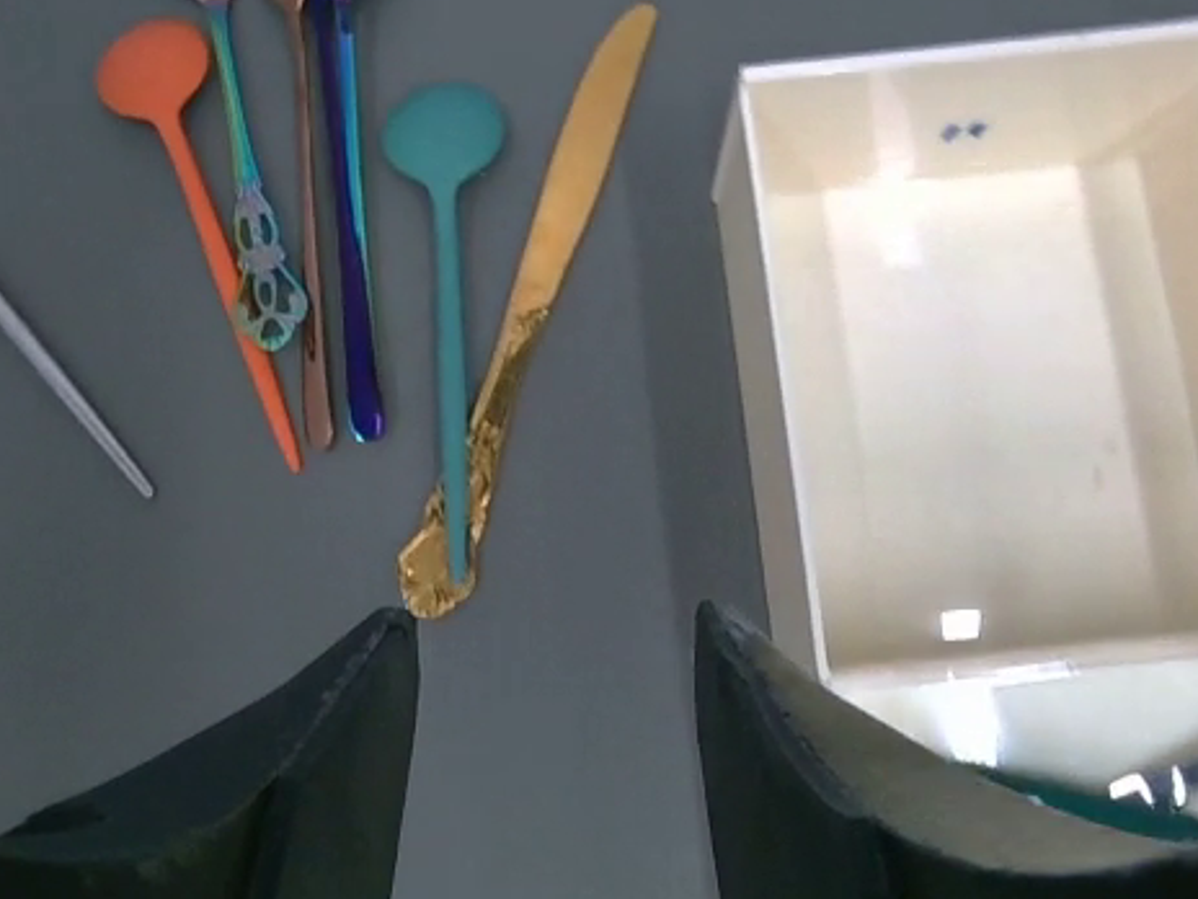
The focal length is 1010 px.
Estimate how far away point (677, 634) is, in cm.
32.5
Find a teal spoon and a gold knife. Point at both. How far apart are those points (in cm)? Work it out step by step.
Teal spoon: pixel (442, 135), depth ≈ 34.2 cm
Gold knife: pixel (579, 161), depth ≈ 34.9 cm
Offset in the image plane ≈ 4.7 cm
Depth offset = 34.9 - 34.2 = 0.7 cm
Distance = √(offset in the image plane² + depth offset²) = √(4.7² + 0.7²) = 4.8 cm
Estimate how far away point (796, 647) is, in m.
0.280
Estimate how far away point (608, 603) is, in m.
0.328
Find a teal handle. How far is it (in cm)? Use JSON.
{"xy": [447, 249], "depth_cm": 33.7}
